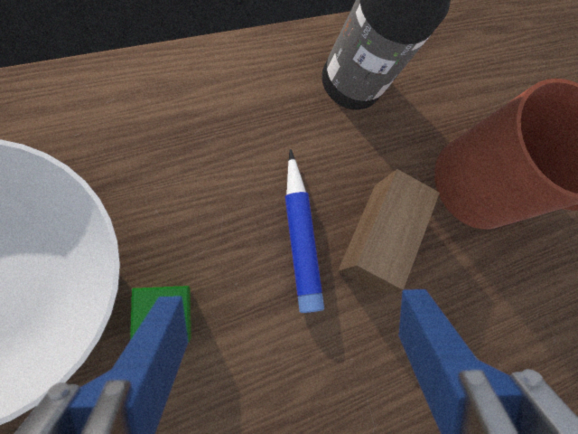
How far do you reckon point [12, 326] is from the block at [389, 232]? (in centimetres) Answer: I get 24.5 centimetres.
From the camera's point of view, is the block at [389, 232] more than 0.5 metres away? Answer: nope
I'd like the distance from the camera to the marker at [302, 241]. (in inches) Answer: It's 10.9 inches away.
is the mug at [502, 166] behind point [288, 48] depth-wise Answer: nope
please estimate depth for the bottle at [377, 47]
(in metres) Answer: Its depth is about 0.257 metres.
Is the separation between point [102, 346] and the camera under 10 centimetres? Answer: nope
